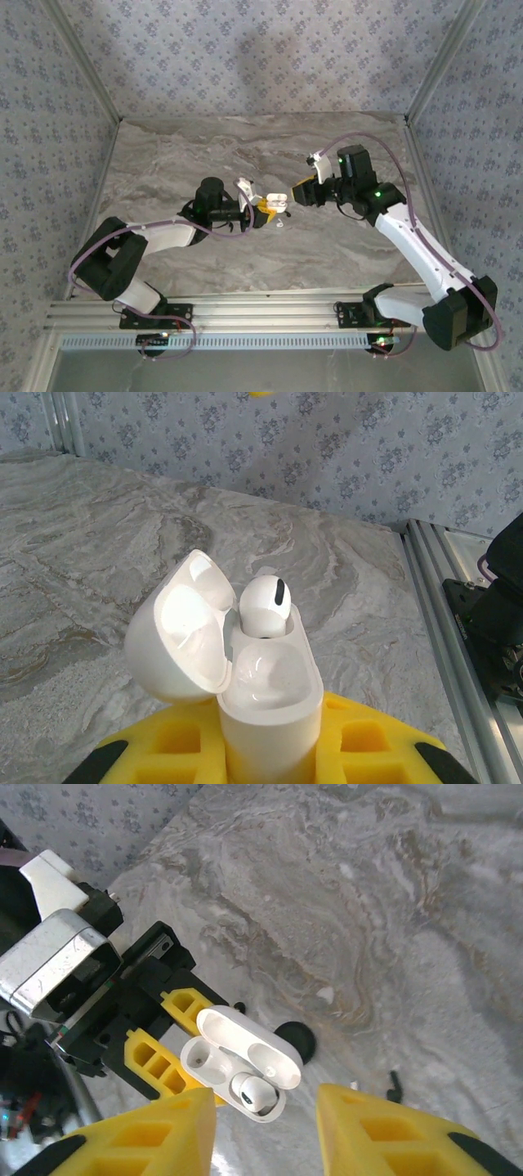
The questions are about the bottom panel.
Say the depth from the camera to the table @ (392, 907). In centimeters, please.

37.5 centimeters

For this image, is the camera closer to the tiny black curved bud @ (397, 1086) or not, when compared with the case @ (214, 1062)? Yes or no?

No

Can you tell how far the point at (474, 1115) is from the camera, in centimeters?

26.1 centimeters

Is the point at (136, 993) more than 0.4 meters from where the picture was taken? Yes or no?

No

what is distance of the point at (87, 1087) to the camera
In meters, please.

0.436 meters

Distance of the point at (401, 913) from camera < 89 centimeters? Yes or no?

Yes

